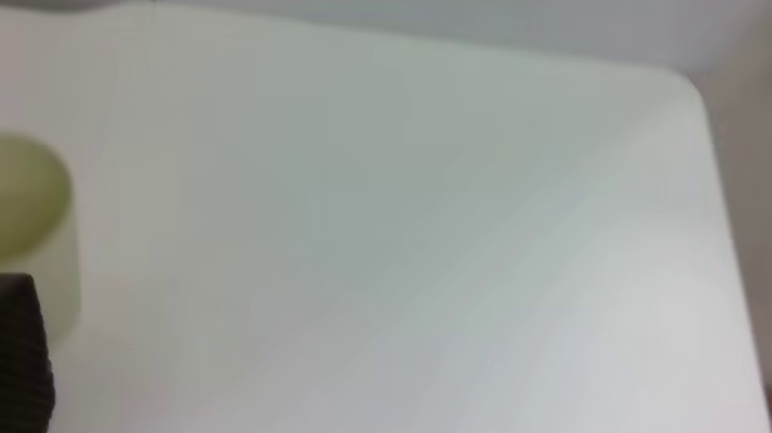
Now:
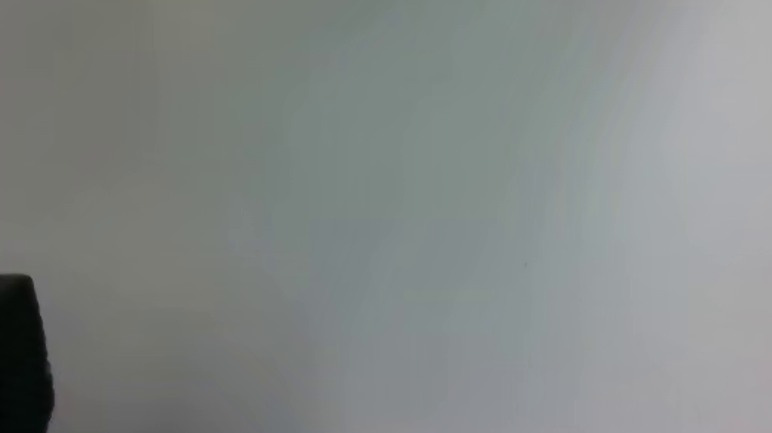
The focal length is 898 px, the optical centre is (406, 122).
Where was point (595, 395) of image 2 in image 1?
out of view
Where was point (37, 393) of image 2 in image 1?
on the gripper
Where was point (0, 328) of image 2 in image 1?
on the gripper
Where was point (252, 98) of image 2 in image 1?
out of view
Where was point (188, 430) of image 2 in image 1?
out of view
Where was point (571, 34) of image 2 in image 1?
out of view
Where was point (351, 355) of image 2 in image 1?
out of view
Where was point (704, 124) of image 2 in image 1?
out of view
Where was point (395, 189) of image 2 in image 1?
out of view
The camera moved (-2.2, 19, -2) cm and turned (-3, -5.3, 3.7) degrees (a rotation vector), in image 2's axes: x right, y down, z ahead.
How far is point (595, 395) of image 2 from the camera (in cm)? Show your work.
In image 1: out of view, so can't triangulate
Estimated depth ≈ 36.4 cm
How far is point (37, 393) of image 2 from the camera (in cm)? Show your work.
In image 1: it moves with the camera, so can't triangulate
Estimated depth ≈ 11.3 cm
